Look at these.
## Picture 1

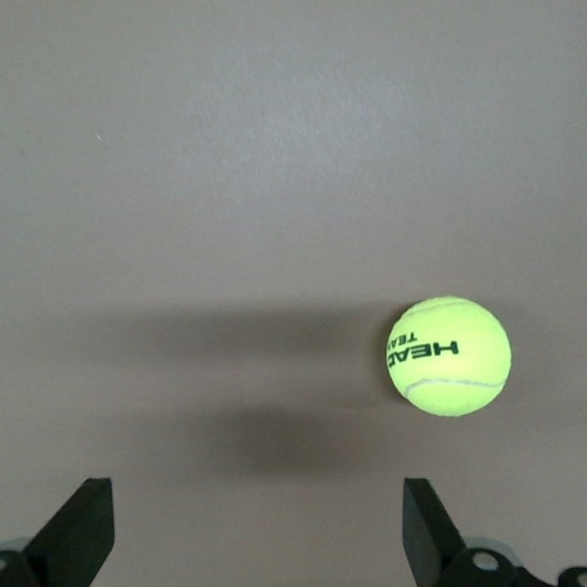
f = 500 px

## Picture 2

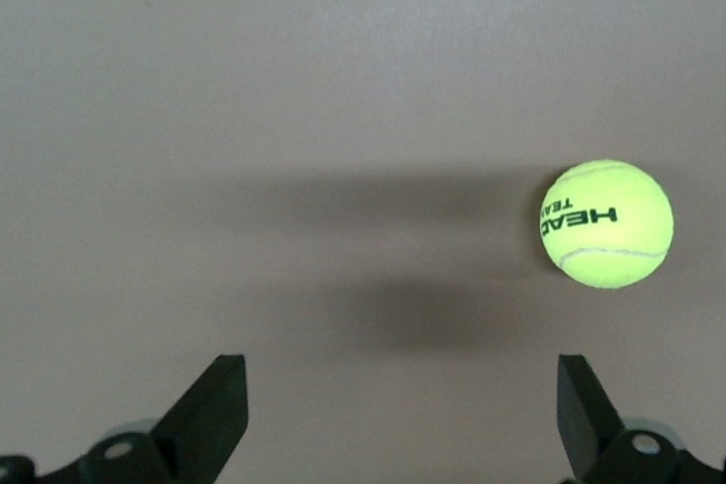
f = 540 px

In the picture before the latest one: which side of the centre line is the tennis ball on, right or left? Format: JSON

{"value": "right"}

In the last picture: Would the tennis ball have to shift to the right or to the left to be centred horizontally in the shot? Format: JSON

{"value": "left"}

